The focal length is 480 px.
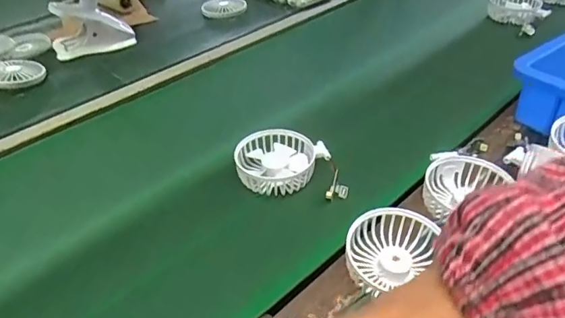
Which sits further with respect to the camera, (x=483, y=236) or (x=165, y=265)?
(x=165, y=265)

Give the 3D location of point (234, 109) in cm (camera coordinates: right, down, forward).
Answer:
(-7.3, -7.5, 73.8)

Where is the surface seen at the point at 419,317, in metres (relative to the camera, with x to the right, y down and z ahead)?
(0.072, 0.083, 0.253)

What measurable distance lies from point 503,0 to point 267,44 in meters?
0.447

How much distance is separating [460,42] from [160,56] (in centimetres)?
48.0

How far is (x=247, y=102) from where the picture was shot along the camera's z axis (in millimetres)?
748

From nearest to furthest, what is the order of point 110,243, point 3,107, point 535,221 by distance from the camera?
point 535,221 < point 110,243 < point 3,107

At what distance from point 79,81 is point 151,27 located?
196mm

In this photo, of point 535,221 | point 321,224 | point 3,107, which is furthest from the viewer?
point 3,107

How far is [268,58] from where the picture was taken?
76.5cm

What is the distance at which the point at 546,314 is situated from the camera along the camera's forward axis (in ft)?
0.747

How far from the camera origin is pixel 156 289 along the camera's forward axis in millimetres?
458

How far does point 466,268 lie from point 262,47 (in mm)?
571

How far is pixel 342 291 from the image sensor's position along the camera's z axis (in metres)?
0.418

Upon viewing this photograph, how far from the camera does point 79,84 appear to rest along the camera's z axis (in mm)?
735

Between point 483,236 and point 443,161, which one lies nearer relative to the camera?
point 483,236

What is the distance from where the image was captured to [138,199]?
0.474 metres

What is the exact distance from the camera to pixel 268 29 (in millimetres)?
832

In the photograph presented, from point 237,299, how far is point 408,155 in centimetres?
35.5

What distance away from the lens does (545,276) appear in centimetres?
22.7

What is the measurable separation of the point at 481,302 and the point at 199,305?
0.296 metres

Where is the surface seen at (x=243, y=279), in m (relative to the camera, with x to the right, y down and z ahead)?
(-0.039, 0.119, 0.474)

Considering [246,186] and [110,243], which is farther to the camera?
[246,186]
